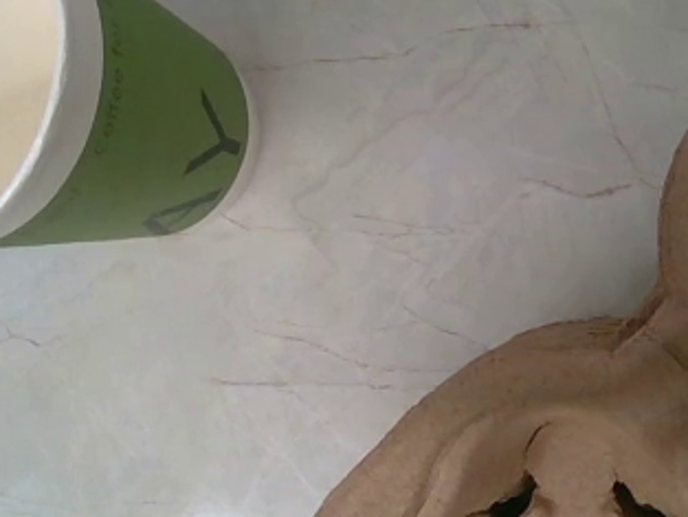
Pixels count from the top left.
range to the surface at (425, 181)	0.258 metres.
the surface at (231, 174)-the surface at (517, 441) closer to camera	The surface at (517, 441).
the surface at (374, 190) distance to camera	0.264 metres.
Distance (the surface at (374, 190), the surface at (231, 174))	0.043 metres.
the surface at (559, 34) depth estimate	0.245 metres.
